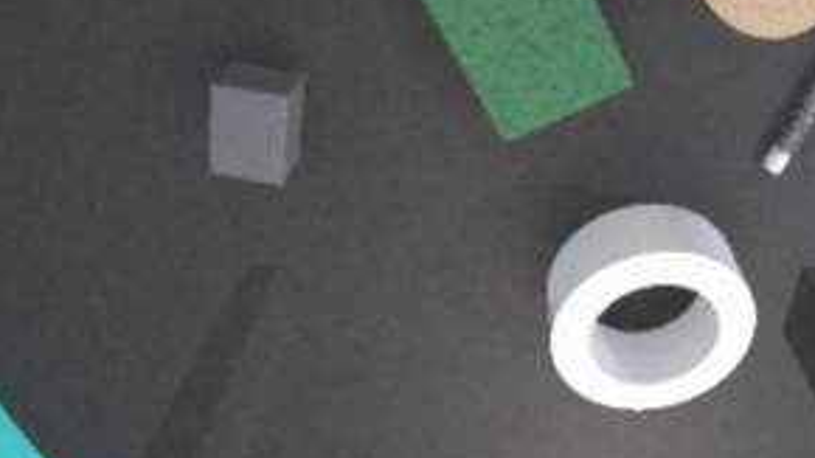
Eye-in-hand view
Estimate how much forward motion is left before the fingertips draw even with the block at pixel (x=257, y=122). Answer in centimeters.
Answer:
21.1 centimeters
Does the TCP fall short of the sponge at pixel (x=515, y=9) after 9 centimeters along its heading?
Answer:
Yes
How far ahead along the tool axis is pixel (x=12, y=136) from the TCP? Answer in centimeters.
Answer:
25.1 centimeters
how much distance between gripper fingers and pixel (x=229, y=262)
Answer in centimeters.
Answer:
34.4 centimeters
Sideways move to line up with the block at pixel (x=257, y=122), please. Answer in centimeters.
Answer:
Left: 12.4 centimeters
